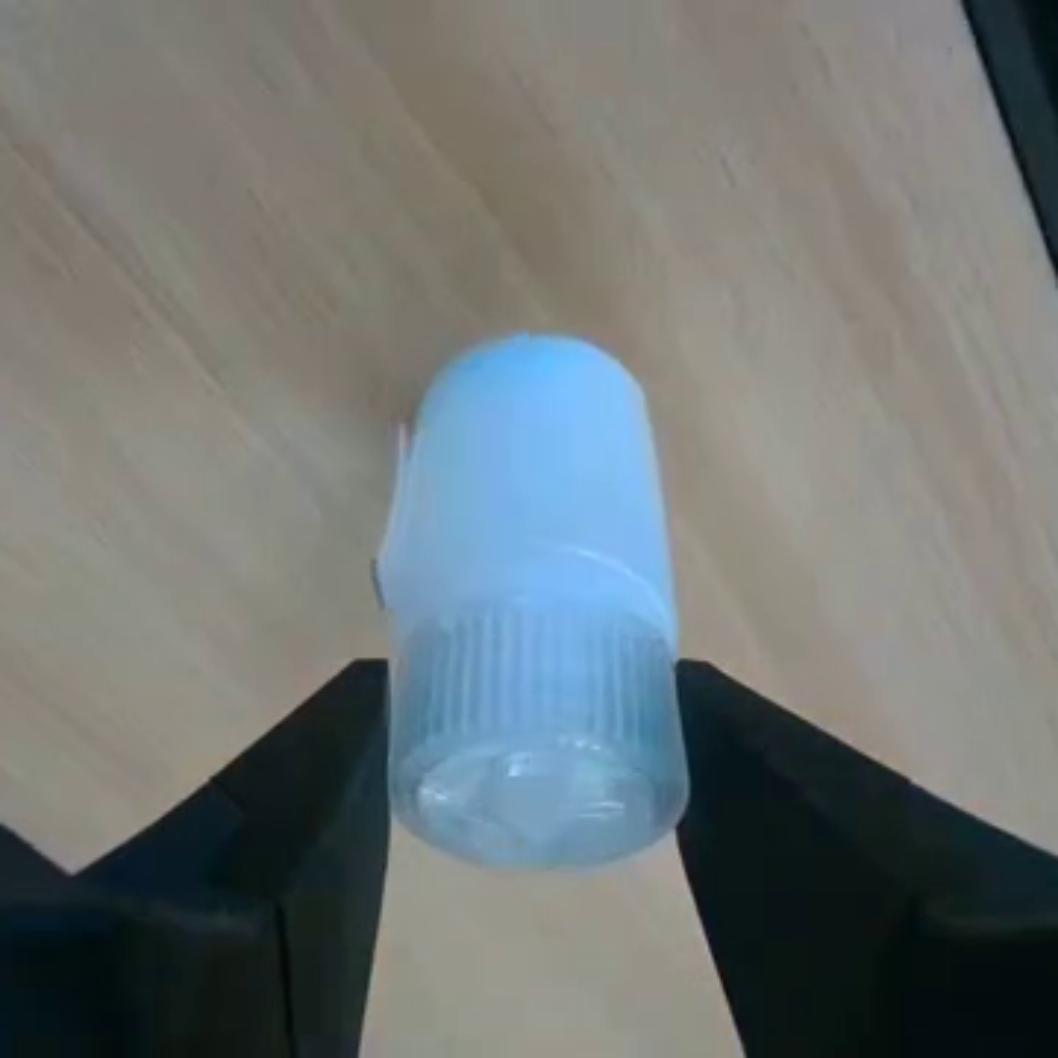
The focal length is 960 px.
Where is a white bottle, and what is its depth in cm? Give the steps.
Location: (524, 562)
Opposite edges: (388, 611), (670, 593)
Apparent span = √((670 − 388)² + (611 − 593)²) = 283 px
True span ≈ 3.2 cm
Distance = focal length × true span / apparent span = 960 × 3.2 / 283 = 10.9 cm
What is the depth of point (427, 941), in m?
0.197
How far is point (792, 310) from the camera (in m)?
0.137
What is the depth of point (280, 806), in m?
0.071
